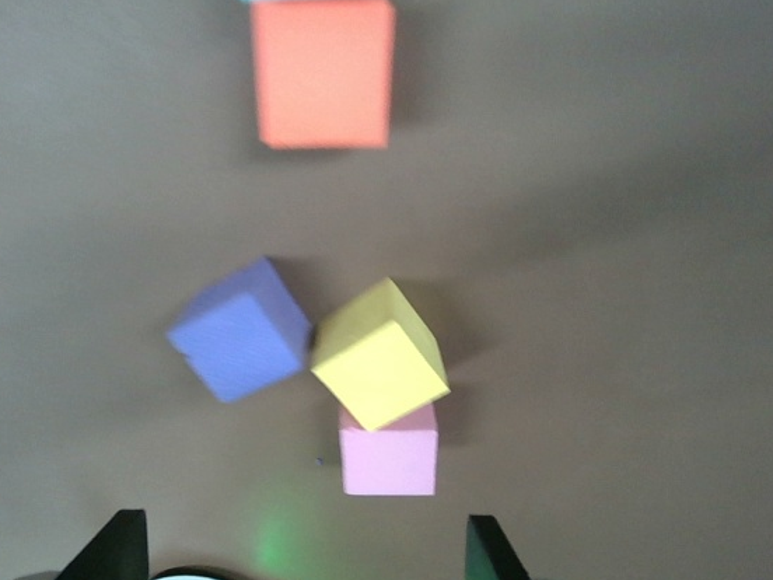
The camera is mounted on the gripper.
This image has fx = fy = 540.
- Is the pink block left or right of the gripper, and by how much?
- 42mm to the right
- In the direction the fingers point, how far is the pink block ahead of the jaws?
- 195mm
